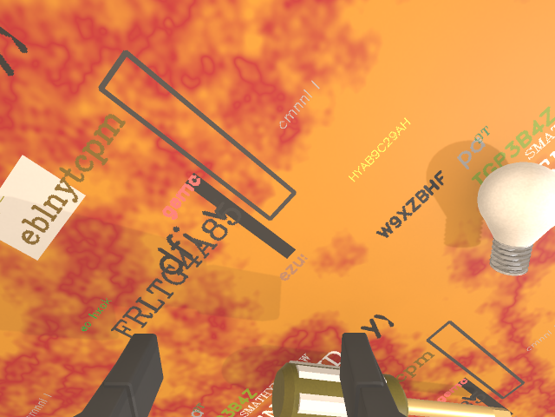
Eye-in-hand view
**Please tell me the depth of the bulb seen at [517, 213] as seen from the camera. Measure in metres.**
Roughly 0.103 metres from the viewpoint.

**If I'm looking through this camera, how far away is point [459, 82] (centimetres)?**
Estimated at 10.7 centimetres.

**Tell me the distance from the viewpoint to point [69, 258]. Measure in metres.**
0.115 metres from the camera.

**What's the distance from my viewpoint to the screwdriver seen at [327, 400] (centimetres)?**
About 12.6 centimetres from the camera.

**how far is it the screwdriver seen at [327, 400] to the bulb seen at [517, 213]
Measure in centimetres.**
Roughly 9.2 centimetres.

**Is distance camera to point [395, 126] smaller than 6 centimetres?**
no

